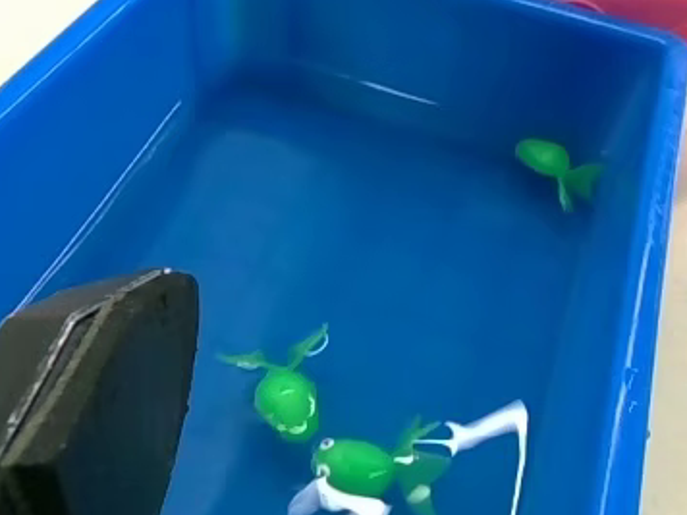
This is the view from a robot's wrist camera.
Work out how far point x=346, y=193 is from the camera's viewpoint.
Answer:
Approximately 28.6 cm.
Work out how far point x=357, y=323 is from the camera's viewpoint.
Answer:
Approximately 23.8 cm.
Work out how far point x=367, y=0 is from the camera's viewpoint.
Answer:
Approximately 29.2 cm.
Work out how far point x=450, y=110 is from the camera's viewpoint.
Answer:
Approximately 30.1 cm.
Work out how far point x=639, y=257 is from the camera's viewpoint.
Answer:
Approximately 17.8 cm.
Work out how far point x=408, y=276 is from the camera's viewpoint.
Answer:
Approximately 25.7 cm.
